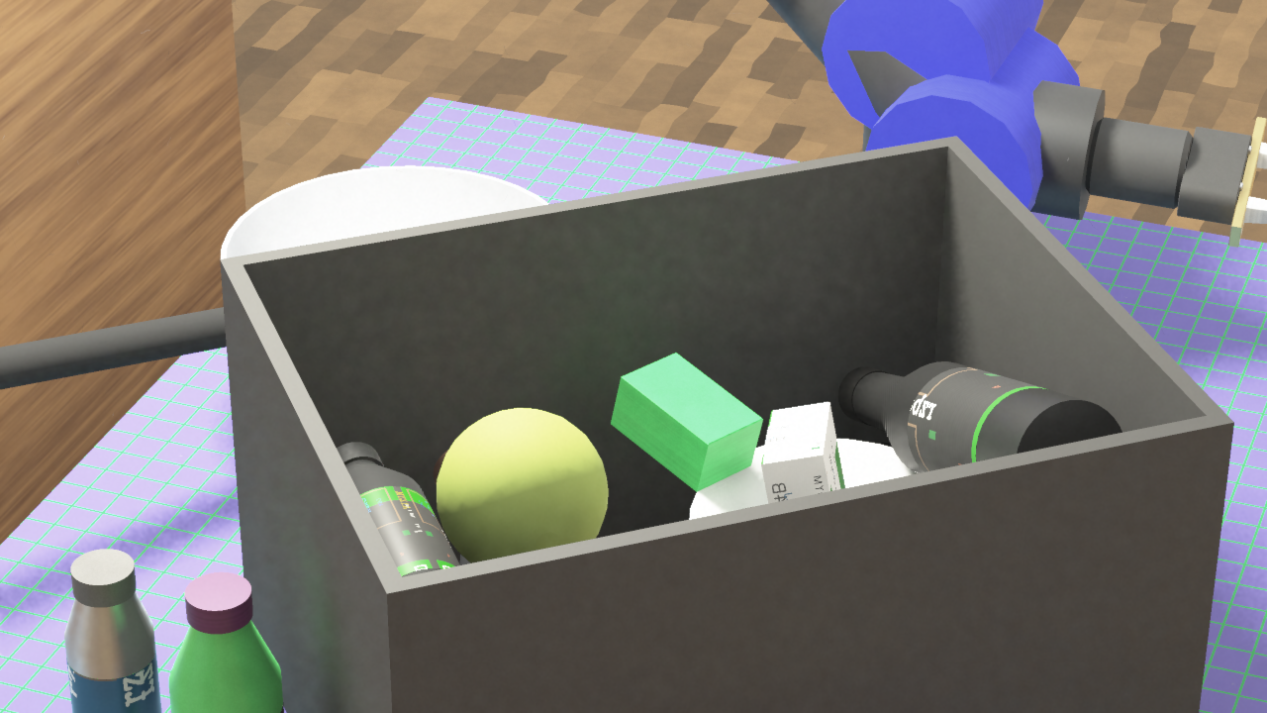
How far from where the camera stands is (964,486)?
1391 mm

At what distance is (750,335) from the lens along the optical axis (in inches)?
65.97

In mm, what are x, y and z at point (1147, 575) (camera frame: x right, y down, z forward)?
(239, 102, 1457)

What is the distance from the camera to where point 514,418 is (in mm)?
1455

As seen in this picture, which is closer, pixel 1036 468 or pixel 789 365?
pixel 1036 468

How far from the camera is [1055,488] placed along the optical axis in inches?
55.53

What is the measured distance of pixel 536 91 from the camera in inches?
160.06

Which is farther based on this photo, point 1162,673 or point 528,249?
point 528,249

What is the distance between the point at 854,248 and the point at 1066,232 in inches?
15.63

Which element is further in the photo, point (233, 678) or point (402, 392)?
point (402, 392)

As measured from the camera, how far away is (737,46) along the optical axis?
418.3 centimetres

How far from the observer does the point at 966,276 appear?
1.666m

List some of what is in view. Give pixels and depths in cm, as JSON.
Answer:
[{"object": "bottle", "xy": [110, 639], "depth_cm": 149.2}]

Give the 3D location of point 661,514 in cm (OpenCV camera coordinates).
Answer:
(1.5, 8.6, 171.5)

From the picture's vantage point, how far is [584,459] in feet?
4.762

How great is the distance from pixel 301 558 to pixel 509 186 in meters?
0.416

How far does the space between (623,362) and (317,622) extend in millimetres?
262

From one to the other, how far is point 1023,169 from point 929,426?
0.957 feet
